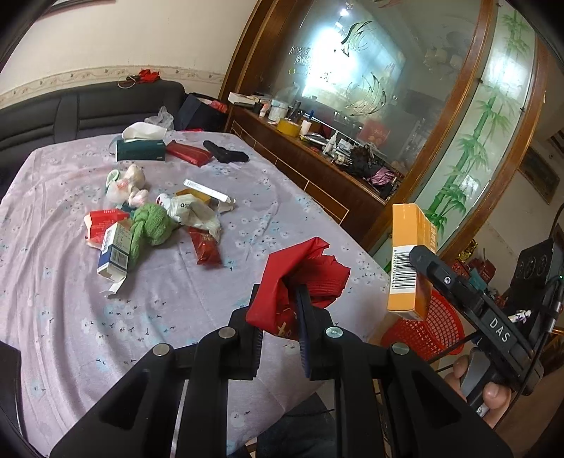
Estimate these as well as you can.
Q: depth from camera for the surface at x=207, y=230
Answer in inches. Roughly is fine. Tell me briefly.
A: Looks like 14 inches.
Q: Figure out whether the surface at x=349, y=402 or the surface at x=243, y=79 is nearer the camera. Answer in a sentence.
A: I'd say the surface at x=349, y=402.
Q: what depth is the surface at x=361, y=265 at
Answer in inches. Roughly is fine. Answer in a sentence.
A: The camera is 19 inches from the surface at x=361, y=265.
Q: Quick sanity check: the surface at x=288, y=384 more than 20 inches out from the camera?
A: No
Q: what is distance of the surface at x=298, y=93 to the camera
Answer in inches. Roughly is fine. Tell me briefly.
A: About 40 inches.
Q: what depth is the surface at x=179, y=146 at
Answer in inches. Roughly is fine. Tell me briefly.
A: Depth: 24 inches.
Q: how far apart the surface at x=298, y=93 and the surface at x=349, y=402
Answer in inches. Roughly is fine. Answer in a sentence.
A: I get 50 inches.
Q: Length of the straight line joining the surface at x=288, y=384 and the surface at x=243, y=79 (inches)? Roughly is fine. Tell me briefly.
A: About 62 inches.
